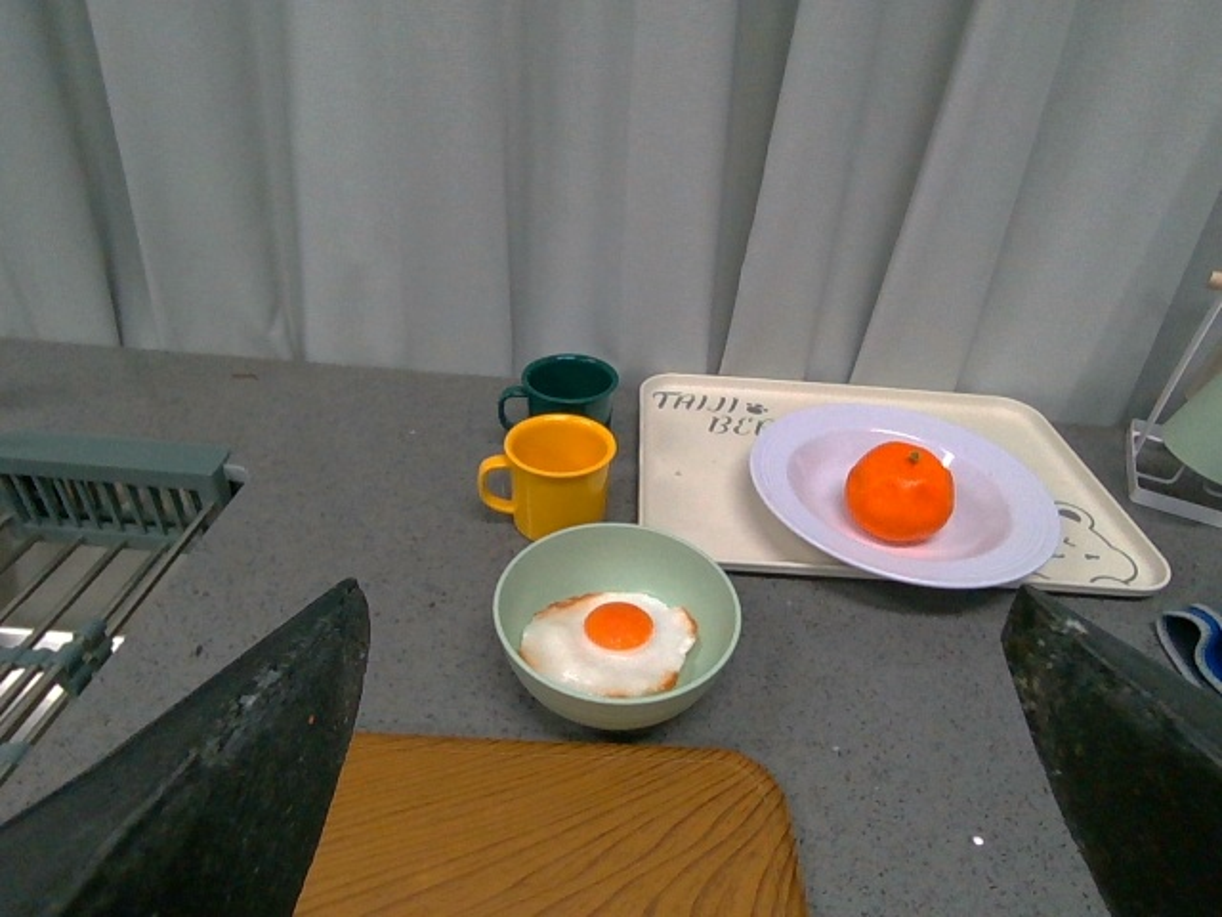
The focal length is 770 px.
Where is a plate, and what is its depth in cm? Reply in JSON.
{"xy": [999, 535], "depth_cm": 56.1}
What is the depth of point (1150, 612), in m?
0.516
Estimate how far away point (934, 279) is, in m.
0.657
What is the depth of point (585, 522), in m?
0.534
